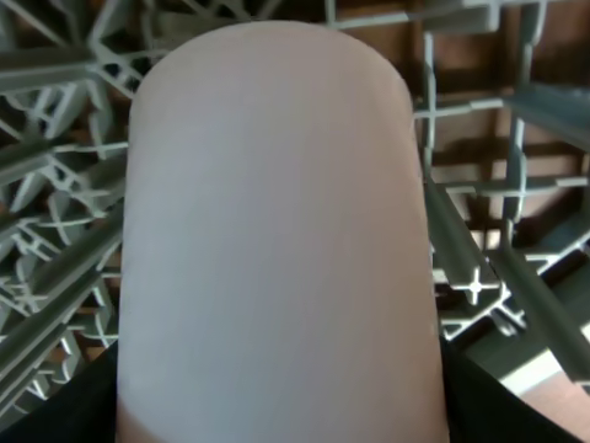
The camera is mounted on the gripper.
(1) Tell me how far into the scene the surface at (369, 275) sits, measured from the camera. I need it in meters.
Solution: ~0.072 meters
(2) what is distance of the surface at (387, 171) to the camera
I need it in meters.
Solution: ~0.081 meters
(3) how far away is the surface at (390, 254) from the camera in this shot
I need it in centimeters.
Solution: ~7.6 centimeters
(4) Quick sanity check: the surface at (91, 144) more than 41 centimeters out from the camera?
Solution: no
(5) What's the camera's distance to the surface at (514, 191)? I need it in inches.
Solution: ~6.6 inches
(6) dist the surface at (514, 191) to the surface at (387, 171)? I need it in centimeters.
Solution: ~11.4 centimeters
